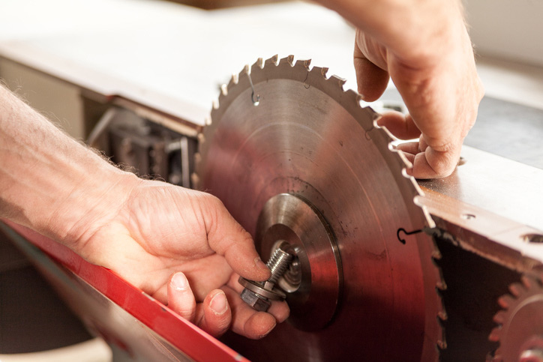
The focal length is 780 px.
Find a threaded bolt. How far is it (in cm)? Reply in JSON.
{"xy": [278, 264], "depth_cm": 51.2}
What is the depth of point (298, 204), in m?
0.500
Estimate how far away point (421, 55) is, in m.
0.418
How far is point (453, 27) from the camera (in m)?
0.427
